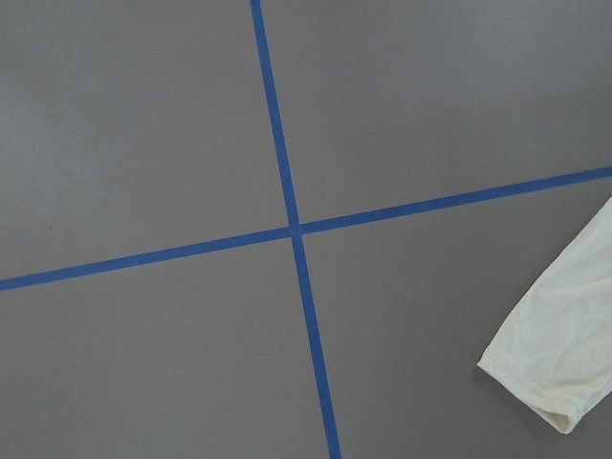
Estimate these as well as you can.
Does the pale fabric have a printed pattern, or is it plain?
It is plain
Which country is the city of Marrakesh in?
Morocco
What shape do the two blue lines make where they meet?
A cross
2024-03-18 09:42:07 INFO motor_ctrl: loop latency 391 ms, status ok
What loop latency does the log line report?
391 ms
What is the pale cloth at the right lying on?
The cloth is lying on a flat grey surface.
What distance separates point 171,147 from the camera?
Roughly 16.7 in
